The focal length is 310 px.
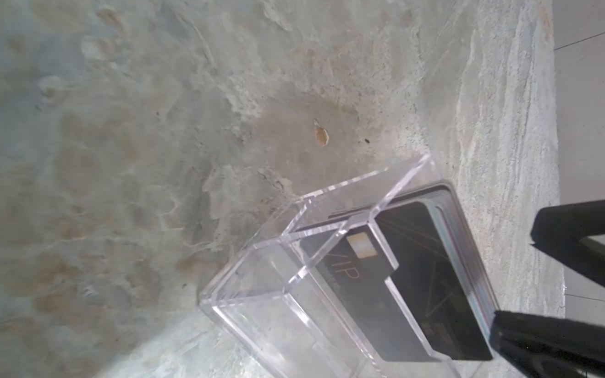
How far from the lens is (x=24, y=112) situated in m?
0.097

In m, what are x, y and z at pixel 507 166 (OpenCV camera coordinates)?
(0.186, -0.019, 0.268)

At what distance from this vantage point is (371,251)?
0.119 m

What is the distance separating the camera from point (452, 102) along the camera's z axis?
0.218 m

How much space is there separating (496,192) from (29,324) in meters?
0.302

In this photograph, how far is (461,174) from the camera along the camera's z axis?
0.225 meters

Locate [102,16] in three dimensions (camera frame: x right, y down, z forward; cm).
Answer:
(-6.1, -4.9, 10.8)

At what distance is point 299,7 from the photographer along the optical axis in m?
0.149

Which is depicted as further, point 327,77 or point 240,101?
point 327,77

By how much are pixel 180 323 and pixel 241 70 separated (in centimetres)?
9.5

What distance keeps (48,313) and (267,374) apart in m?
0.083

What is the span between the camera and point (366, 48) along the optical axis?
0.565 feet

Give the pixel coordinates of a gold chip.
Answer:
(362,245)

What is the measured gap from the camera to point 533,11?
0.299 m

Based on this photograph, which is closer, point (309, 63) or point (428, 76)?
point (309, 63)

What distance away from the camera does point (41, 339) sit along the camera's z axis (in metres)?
0.093

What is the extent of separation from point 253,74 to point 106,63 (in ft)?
0.165

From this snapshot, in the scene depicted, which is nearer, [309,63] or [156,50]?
[156,50]
